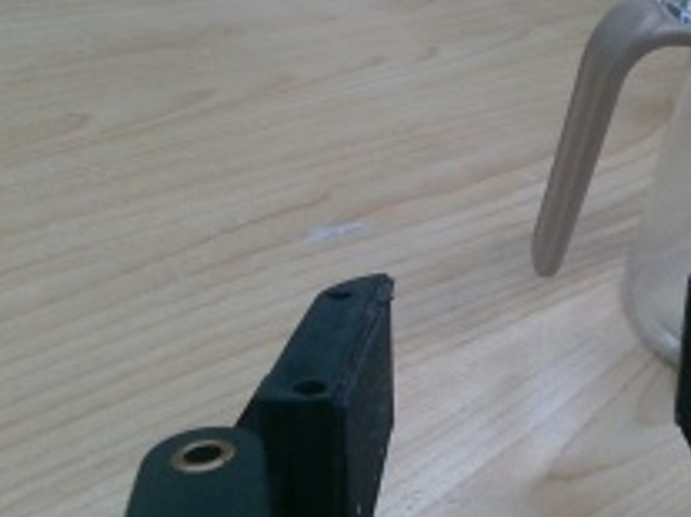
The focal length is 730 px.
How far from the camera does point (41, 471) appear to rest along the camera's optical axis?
0.164 meters

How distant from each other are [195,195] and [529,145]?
12.9cm

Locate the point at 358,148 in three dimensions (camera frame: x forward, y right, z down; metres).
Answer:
(0.281, 0.006, -0.042)

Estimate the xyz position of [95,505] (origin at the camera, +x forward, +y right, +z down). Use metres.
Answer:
(0.157, -0.051, 0.051)

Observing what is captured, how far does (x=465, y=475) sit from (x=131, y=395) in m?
0.081

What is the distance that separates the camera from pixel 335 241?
0.232 metres

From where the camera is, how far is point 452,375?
0.606ft

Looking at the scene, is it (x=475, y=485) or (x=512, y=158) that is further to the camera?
(x=512, y=158)

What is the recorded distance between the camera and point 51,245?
229 millimetres

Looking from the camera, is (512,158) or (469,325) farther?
(512,158)

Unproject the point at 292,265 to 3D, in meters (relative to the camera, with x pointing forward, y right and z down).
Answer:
(0.222, -0.015, 0.002)

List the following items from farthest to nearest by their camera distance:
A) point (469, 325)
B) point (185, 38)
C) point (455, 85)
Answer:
point (185, 38) > point (455, 85) > point (469, 325)

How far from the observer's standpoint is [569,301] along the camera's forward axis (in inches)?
8.21

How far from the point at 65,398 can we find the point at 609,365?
0.445 ft

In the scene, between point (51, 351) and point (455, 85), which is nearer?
point (51, 351)

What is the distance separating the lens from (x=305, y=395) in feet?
0.250

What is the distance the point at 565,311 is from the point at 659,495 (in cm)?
6.5

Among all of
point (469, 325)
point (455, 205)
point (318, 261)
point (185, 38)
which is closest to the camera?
point (469, 325)

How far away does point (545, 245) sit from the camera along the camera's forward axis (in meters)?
0.178

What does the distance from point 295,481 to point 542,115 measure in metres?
0.266

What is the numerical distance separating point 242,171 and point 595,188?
12.8cm

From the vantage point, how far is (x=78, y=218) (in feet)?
0.789

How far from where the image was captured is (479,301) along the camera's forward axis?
0.209 meters
